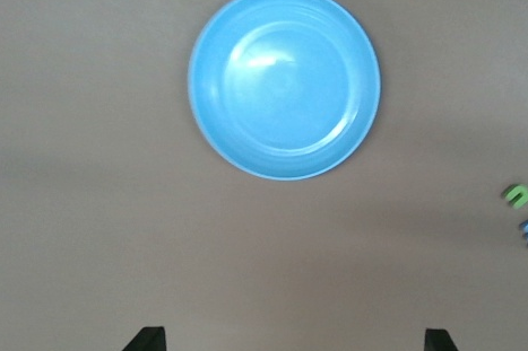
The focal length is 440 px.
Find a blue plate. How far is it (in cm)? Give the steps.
Location: (285, 67)
Opposite edges: (189, 82), (379, 82)
Span in the image = 379 - 189 = 190 px
Physical span ≈ 19.9 cm
Distance from the camera = focal length · physical span / span in the image = 440 · 19.9 / 190 = 46.1 cm
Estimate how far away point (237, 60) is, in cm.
47.0
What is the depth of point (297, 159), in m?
0.491
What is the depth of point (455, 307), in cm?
55.3
